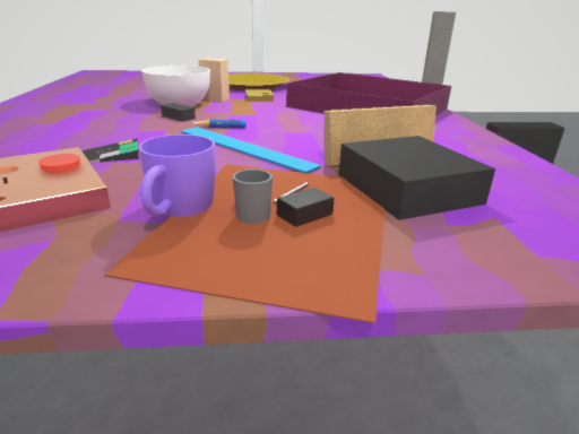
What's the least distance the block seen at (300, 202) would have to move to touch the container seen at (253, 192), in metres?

approximately 0.006 m

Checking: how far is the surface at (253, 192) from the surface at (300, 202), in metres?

approximately 0.051 m

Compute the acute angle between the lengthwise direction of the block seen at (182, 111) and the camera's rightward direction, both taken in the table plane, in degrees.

approximately 37°

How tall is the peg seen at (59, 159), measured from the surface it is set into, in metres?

approximately 0.007 m

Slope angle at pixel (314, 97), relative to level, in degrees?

approximately 90°

